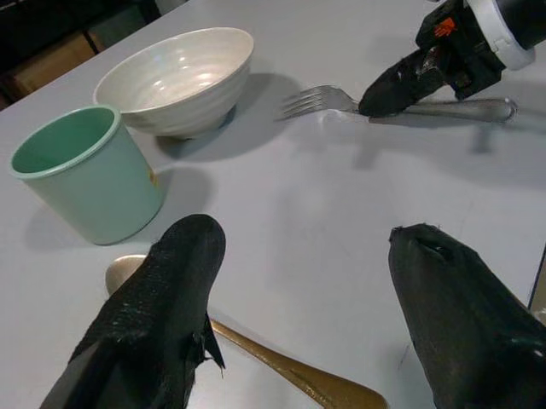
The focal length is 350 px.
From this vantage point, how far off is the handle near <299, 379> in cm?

17.3 cm

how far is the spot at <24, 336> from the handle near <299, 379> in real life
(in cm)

19.4 cm

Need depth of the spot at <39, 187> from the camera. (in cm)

21.5 cm

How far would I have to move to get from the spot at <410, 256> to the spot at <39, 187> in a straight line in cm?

22.4 cm

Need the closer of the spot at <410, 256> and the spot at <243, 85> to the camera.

the spot at <410, 256>

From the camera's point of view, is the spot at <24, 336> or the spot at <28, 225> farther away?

the spot at <28, 225>

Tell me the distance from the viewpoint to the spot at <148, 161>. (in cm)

33.8 cm

